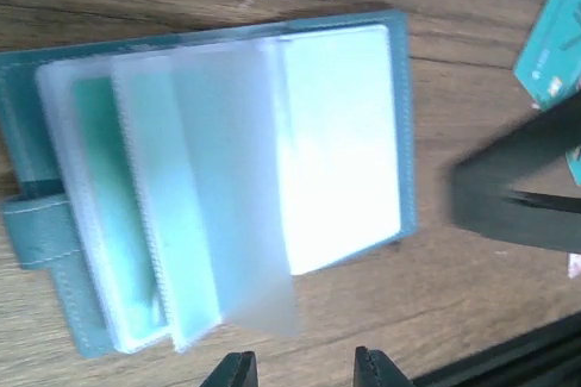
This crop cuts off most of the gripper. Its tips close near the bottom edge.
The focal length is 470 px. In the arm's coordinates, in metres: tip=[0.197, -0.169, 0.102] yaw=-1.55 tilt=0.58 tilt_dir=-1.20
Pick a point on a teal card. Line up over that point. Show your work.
Teal card: at (569, 31)
Where the gripper would land: (194, 270)
Gap right in the picture ≈ 0.244 m
Gap up in the picture ≈ 0.091 m
Picture right, in the arm's axes = (cos(yaw), sin(yaw)) = (cos(-1.55), sin(-1.55)) = (0.021, -1.000)
Picture up, in the arm's axes = (-sin(yaw), cos(yaw)) = (1.000, 0.021)
Move = gap right · picture right + gap up · picture up = 0.244 · (0.021, -1.000) + 0.091 · (1.000, 0.021) = (0.096, -0.242) m
Goal = tip + move = (0.197, -0.169) + (0.096, -0.242) = (0.293, -0.411) m
Distance to move = √(0.096² + (-0.242)²) = 0.260 m
Lined up already (within 0.02 m)? 0.260 ≥ 0.02, so no
